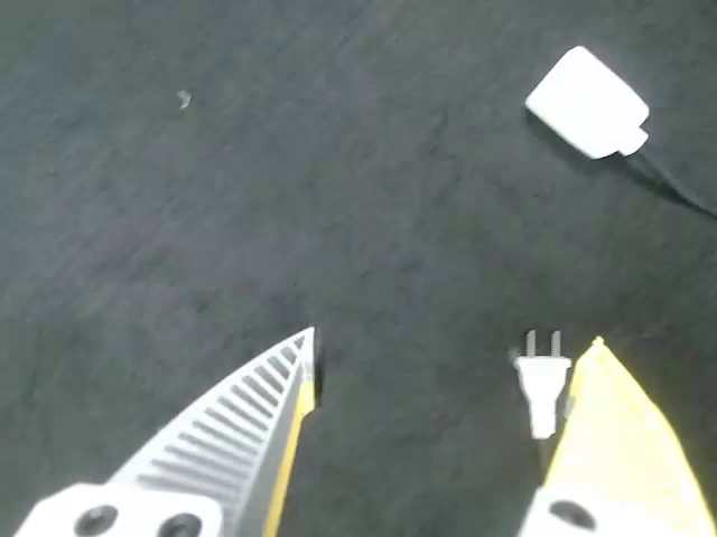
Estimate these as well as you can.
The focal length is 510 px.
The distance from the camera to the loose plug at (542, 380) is 26.3 cm.
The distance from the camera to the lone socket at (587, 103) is 24.7 cm.
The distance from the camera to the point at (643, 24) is 26.1 cm.
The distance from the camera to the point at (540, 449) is 26.7 cm.
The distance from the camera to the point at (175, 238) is 26.7 cm.
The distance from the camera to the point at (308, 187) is 26.5 cm.
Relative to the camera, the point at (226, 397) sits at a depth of 10.3 cm.
